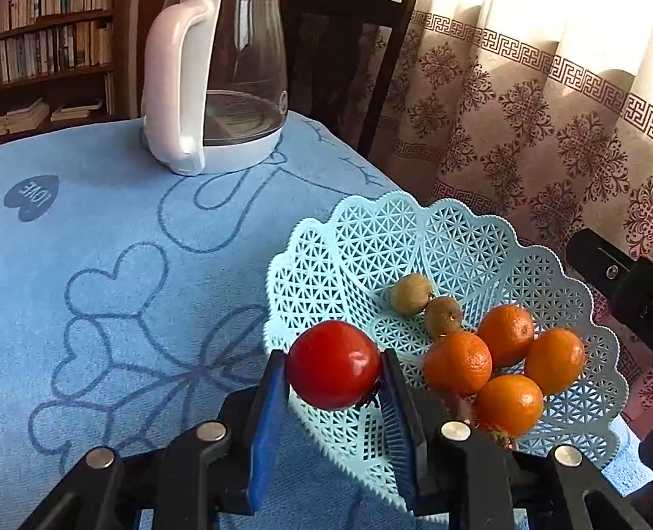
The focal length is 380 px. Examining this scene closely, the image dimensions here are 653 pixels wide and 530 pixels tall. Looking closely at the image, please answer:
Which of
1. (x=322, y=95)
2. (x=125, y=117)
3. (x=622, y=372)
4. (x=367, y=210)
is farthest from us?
(x=125, y=117)

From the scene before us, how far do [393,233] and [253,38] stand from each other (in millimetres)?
219

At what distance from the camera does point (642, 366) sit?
1.605ft

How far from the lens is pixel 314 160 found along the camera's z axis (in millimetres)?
384

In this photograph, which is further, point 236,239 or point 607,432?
point 236,239

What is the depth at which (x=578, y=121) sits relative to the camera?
56.7 cm

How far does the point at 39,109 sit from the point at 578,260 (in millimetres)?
2047

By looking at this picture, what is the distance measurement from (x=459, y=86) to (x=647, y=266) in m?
1.045

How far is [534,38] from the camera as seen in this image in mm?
606

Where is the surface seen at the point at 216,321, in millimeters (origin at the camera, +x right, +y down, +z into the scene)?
(-65, 34, 216)

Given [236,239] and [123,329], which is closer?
[123,329]

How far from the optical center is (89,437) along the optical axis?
14.5cm

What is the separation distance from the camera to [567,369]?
0.584 feet

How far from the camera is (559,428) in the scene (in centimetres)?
17.0

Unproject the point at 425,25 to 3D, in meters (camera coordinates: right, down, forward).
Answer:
(0.270, -0.660, 0.858)

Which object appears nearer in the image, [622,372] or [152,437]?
[152,437]

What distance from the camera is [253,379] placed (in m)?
0.193

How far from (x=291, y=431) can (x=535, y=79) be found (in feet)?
2.744

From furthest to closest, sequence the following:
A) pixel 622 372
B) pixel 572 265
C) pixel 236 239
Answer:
pixel 622 372, pixel 236 239, pixel 572 265

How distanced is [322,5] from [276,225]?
1.078 m

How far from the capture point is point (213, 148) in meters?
0.319

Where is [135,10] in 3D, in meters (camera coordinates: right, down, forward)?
(-0.904, -1.195, 1.299)

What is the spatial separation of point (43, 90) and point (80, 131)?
1.577 meters
